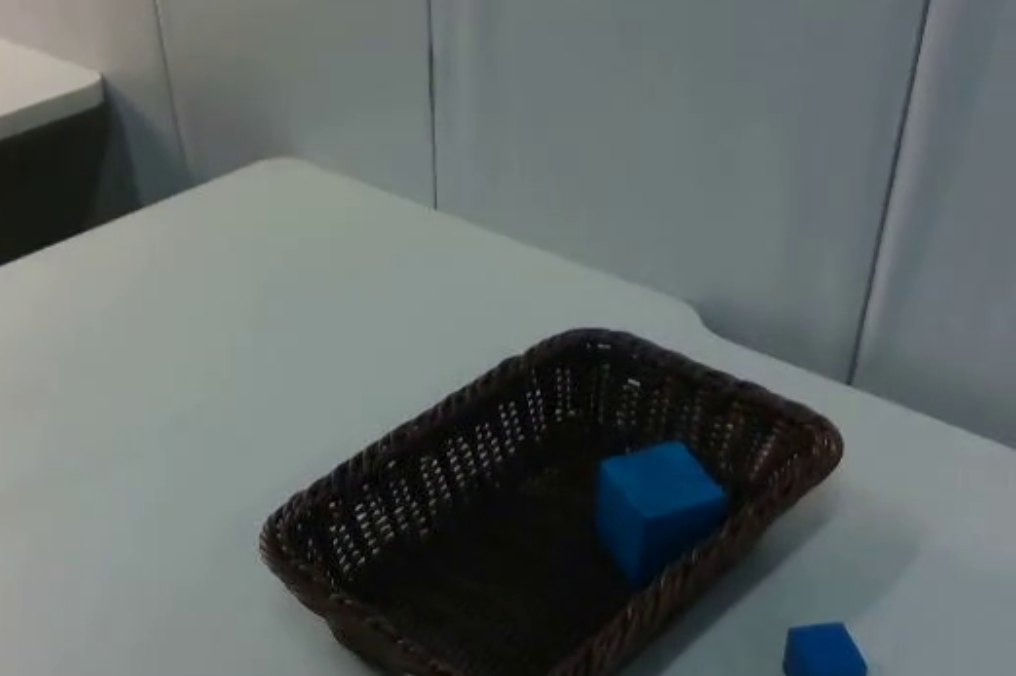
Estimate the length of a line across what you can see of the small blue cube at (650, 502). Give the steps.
Actual size ≈ 6.7 cm
Edges: (603, 540), (699, 464)
Apparent size = √((699 − 603)² + (540 − 464)²) = 122 px
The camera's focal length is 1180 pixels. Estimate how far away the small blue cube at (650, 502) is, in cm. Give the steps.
Distance = focal length × actual size / apparent size = 1180 × 6.7 / 122 = 64.8 cm
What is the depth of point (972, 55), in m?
0.684
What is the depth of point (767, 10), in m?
0.758
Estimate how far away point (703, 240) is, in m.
0.879
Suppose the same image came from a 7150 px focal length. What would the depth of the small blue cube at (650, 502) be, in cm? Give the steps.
Distance = focal length × actual size / apparent size = 7150 × 6.7 / 122 = 392.7 cm
